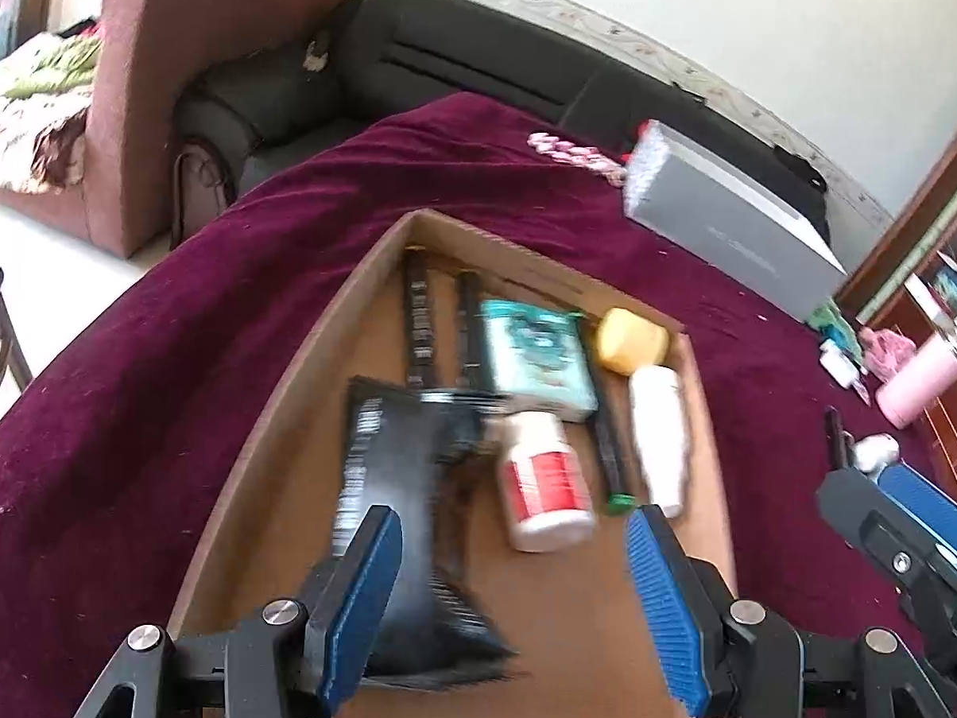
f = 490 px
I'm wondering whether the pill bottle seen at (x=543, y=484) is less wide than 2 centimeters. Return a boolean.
false
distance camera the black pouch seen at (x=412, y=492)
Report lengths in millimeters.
155 millimeters
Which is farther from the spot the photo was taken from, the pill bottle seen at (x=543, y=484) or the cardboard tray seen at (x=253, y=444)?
the pill bottle
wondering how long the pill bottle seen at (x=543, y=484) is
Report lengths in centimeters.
6.1 centimeters
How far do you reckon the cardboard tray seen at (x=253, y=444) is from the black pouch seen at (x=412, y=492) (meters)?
0.056 meters
